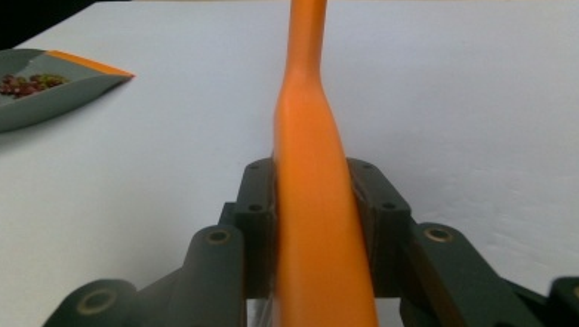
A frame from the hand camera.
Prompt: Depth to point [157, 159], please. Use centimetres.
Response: 21.7 centimetres

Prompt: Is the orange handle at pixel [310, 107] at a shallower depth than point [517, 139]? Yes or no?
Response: yes

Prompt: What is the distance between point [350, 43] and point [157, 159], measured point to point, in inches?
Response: 7.4 inches

